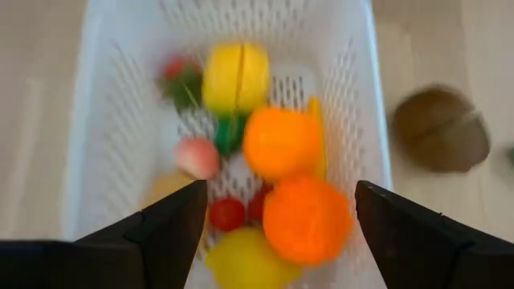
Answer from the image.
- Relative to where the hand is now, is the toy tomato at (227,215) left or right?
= left
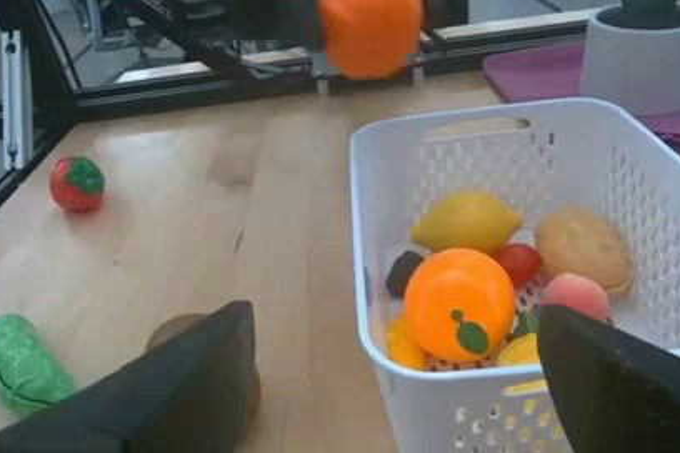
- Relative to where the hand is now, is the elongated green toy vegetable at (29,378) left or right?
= left
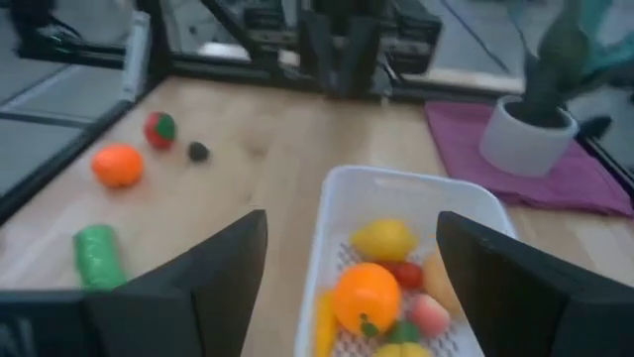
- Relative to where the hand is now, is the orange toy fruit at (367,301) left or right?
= right
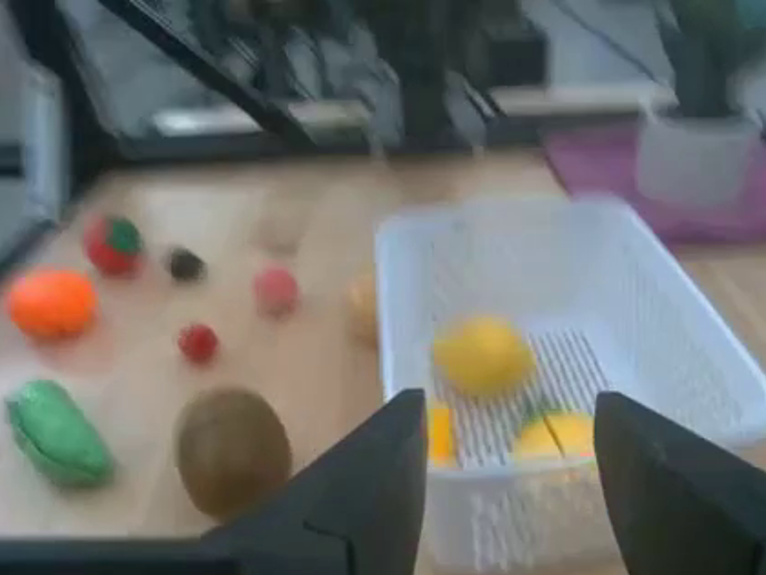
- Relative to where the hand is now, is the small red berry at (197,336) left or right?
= left
